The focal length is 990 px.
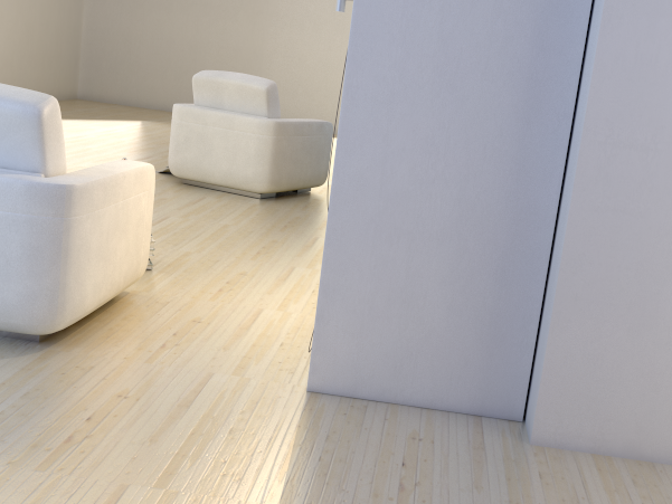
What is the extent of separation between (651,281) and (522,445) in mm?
636

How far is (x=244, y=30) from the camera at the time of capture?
1341cm

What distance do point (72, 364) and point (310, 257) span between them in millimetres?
2242

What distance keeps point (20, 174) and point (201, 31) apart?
10.6 metres

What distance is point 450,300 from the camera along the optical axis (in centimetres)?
316

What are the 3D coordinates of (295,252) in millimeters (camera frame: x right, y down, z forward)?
(-219, 0, 5473)

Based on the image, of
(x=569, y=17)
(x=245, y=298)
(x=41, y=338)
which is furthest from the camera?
(x=245, y=298)

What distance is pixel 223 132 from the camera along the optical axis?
7085 millimetres

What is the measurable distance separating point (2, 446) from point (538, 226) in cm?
167

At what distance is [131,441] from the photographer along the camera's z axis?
2.72 meters

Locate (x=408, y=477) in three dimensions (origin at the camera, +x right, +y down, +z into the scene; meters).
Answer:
(0.20, 0.61, 2.69)

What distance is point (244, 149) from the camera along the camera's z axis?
277 inches

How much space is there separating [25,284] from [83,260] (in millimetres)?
209

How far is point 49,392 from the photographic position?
3.01 m

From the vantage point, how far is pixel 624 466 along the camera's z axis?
2.93m

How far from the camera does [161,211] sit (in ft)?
20.3

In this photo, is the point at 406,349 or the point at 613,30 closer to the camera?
the point at 613,30

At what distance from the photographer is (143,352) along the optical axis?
3.48 m

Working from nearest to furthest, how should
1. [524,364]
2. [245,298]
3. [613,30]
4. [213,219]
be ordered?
1. [613,30]
2. [524,364]
3. [245,298]
4. [213,219]

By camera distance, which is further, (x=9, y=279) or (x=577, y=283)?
(x=9, y=279)

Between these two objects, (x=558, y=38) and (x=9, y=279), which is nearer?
(x=558, y=38)

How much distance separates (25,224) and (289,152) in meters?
3.98

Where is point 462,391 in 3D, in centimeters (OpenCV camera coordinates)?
(41, 46, 322)
